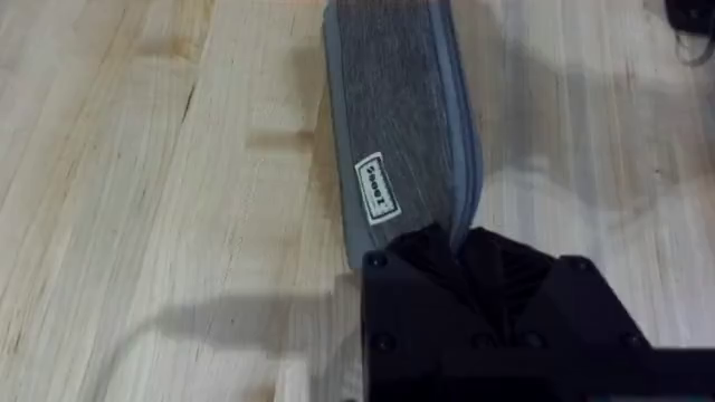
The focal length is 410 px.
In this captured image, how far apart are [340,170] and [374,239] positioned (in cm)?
5.9

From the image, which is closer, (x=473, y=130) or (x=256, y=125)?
(x=473, y=130)

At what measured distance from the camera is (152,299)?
240 mm

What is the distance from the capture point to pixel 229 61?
29.7cm

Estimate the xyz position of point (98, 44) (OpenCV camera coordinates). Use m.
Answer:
(-0.183, -0.115, 0.291)

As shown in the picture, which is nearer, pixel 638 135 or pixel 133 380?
pixel 133 380

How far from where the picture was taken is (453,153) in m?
0.20

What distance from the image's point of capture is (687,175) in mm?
306

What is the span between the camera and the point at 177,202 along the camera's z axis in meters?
0.26

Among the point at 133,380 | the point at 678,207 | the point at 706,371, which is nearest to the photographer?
the point at 706,371

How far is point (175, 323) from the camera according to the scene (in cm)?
23.7

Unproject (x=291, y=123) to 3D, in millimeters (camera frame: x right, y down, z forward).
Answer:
(-45, -57, 286)

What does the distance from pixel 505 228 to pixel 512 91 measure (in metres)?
0.11

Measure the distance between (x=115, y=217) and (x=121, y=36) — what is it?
13.8 cm

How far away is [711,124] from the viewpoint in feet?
1.06

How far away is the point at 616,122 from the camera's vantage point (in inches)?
12.40

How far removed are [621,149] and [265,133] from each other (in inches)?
10.44

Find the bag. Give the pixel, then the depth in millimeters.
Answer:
(402, 123), 215 millimeters
